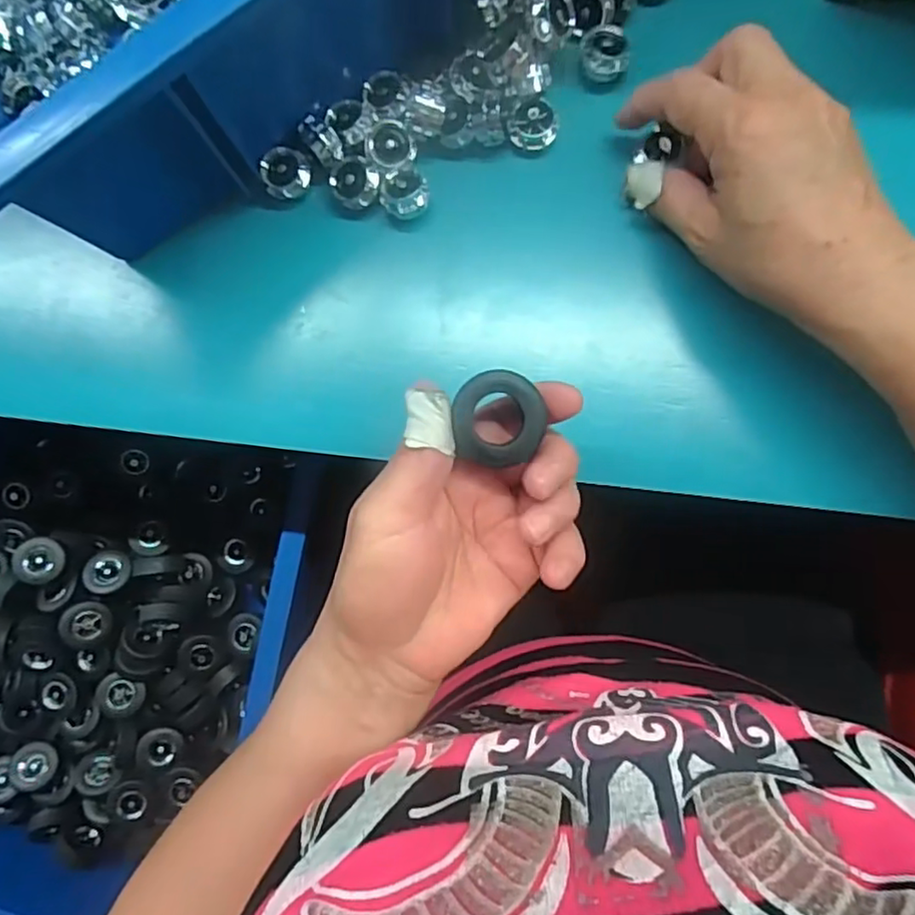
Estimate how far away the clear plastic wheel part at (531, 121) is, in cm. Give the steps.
Edges: (532, 97), (532, 153)
Physical size ≈ 2.9 cm
Apparent size = 153 − 97 = 56 px
Focal length ≈ 650 px
Distance = focal length × physical size ÷ apparent size = 650 × 2.9 ÷ 56 = 33.7 cm
